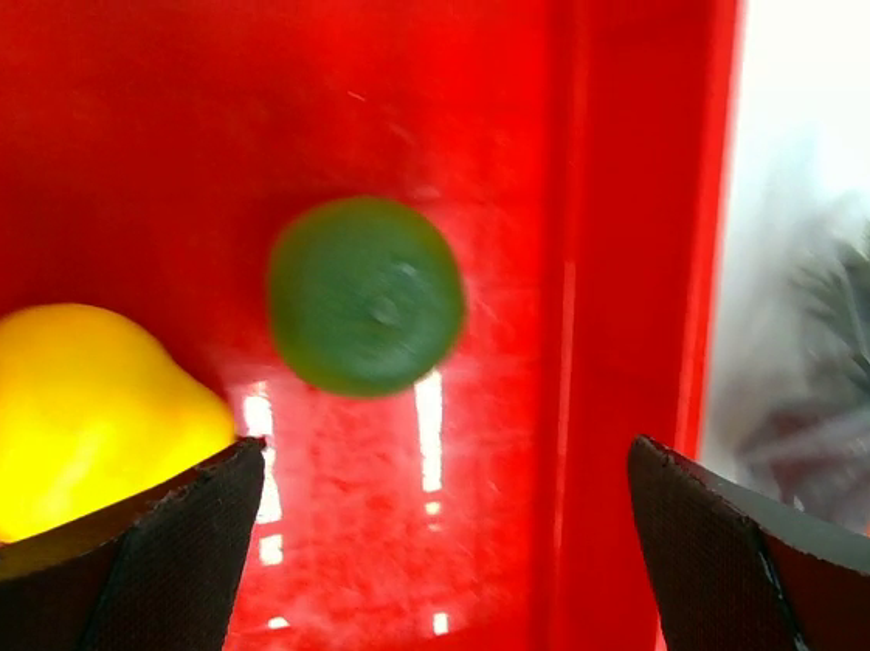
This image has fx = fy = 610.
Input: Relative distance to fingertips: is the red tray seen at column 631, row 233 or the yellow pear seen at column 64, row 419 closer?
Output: the yellow pear
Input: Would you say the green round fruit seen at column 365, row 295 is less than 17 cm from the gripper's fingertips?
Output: yes
